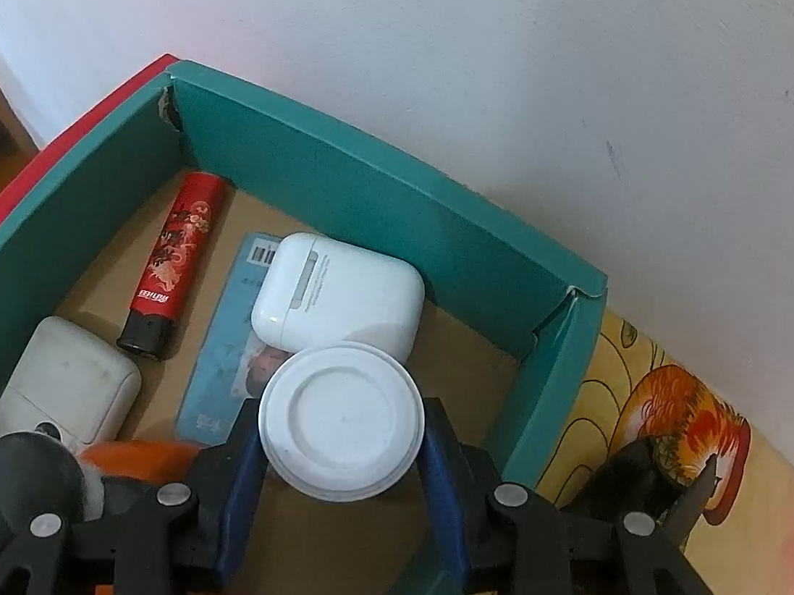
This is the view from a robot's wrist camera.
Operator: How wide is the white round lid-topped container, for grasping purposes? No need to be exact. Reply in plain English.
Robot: Roughly 40 mm.
